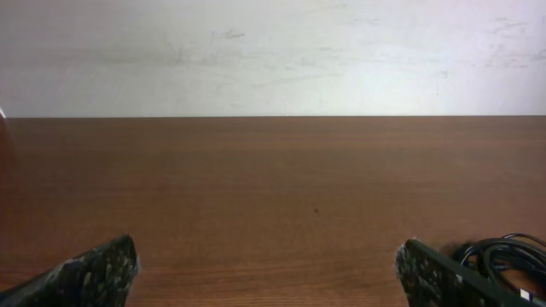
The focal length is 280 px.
What is the Euclidean distance between the point at (398, 22) and the point at (148, 44), in cm?
Straight-line distance, the point at (398, 22) to the point at (148, 44): 49 centimetres.
The point at (490, 133) is how far from the point at (27, 252), in cm?
The estimated distance from the point at (490, 133) to the point at (27, 252) is 78 centimetres.
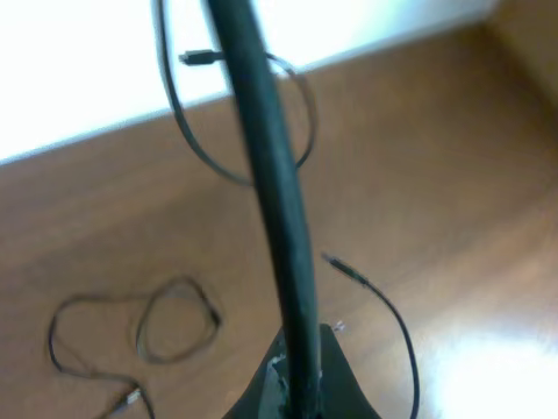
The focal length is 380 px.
What is the Euclidean distance between the point at (216, 108) and the point at (501, 54), in cm?
Straight-line distance, the point at (216, 108) to the point at (501, 54): 65 centimetres.
The point at (206, 100) is how far from the point at (434, 397), in cm?
The estimated distance from the point at (206, 100) to the point at (434, 397) is 57 centimetres.
